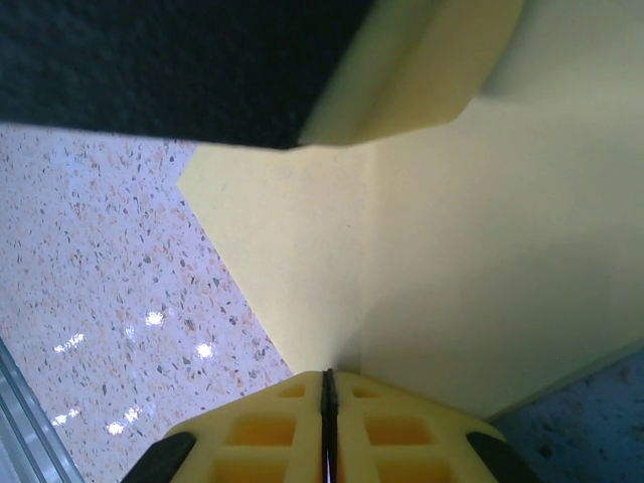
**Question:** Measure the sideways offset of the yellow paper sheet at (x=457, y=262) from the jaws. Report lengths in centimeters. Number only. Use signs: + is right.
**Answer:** 2.4

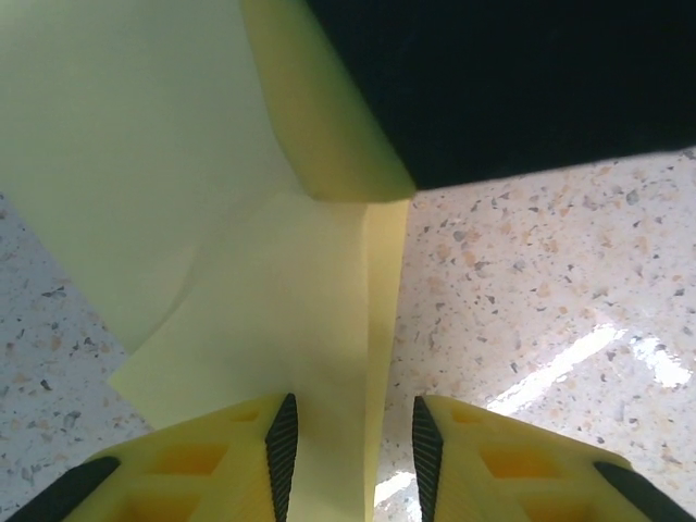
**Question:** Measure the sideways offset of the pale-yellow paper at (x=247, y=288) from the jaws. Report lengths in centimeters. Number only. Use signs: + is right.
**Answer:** -2.9

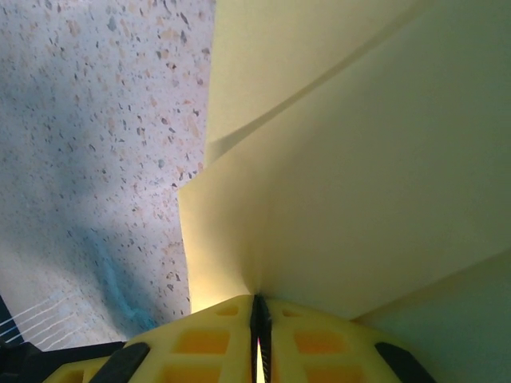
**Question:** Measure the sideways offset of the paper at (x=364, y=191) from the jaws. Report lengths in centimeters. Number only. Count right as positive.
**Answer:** 2.0

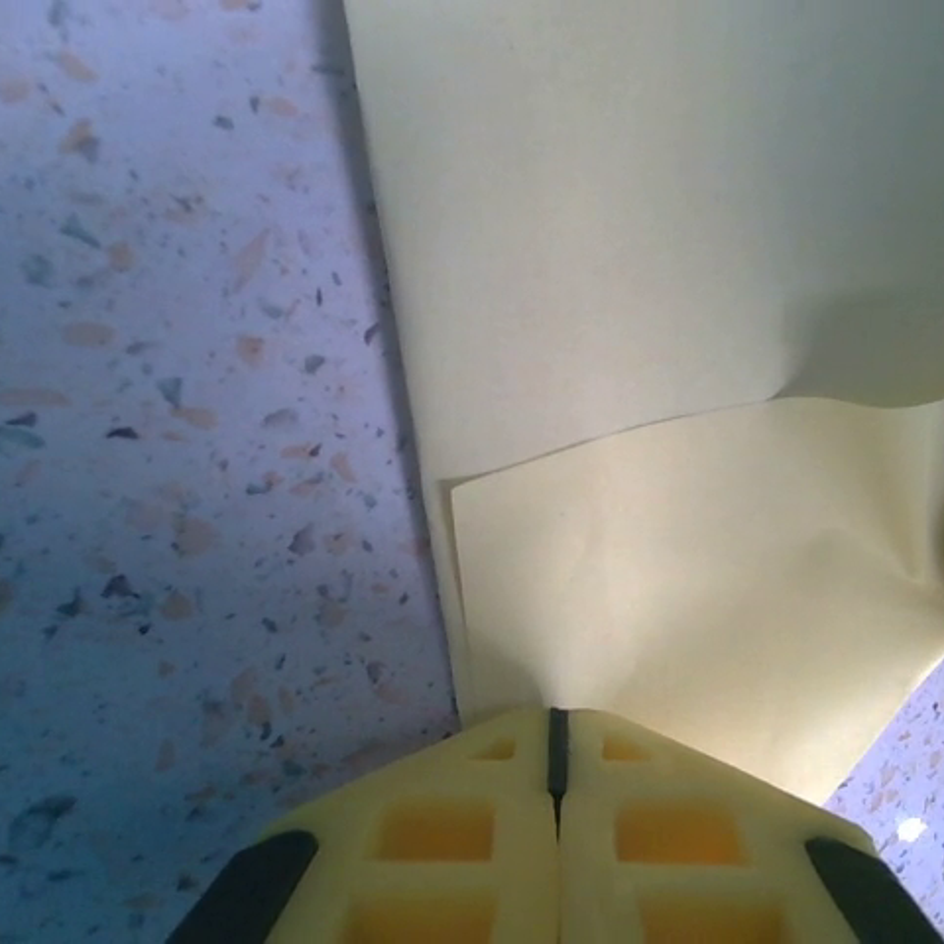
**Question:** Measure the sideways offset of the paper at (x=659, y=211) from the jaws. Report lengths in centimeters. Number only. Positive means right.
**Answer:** 1.1

